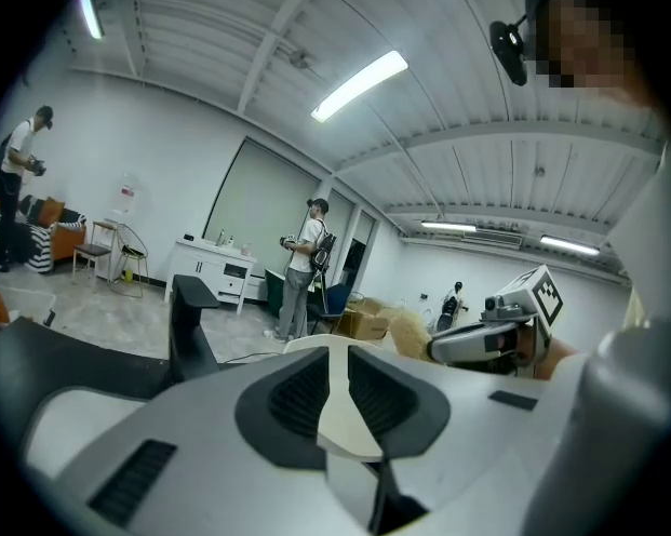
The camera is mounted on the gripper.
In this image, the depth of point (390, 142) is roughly 1.88 metres.
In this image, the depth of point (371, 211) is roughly 3.82 metres.
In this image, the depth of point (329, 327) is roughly 2.65 metres.
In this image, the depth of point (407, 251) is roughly 4.73 metres.
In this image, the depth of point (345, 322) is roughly 2.61 metres.
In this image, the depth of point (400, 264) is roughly 4.82 metres.
